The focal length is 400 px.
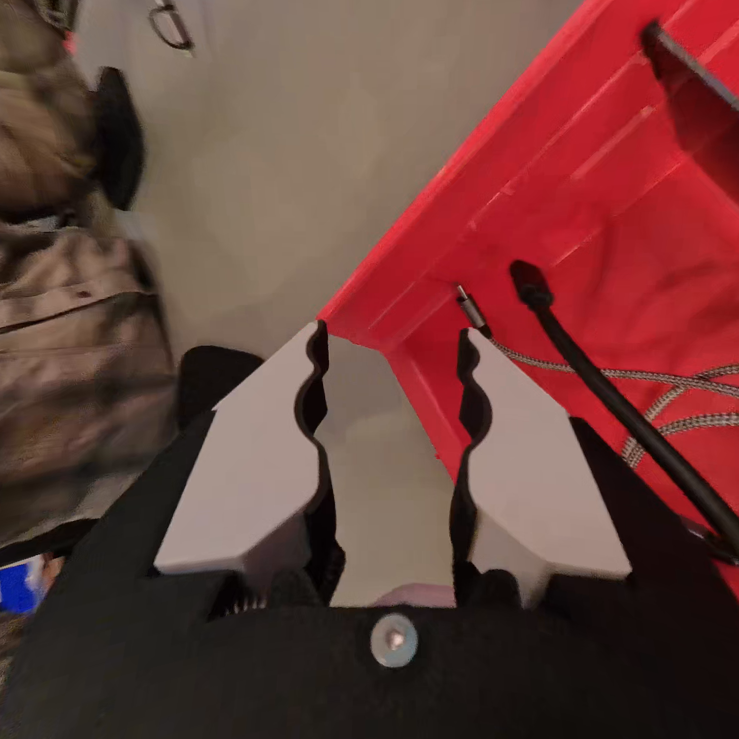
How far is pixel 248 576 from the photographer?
6.4 cm

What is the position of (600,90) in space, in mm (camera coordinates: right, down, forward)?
(68, -82, 111)

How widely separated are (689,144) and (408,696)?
7.99 inches

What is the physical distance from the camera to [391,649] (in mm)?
52

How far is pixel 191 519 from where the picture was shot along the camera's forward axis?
0.07m

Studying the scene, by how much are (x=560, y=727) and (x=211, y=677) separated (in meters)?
0.04

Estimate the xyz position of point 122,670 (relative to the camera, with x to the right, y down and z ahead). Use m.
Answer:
(-0.031, 0.038, 0.052)

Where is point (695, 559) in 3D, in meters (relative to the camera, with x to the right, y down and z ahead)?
(0.052, 0.030, 0.060)

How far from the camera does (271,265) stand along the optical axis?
363 mm

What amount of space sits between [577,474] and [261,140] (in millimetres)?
388

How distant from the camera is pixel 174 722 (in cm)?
4.4

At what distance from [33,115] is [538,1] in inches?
21.90

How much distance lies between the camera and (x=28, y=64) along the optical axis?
0.44 meters

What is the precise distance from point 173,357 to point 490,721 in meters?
0.54

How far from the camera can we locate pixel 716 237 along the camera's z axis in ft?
0.50

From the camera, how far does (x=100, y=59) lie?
2.026 feet

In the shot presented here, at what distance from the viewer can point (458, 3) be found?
0.731 feet

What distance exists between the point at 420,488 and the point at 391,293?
0.15m
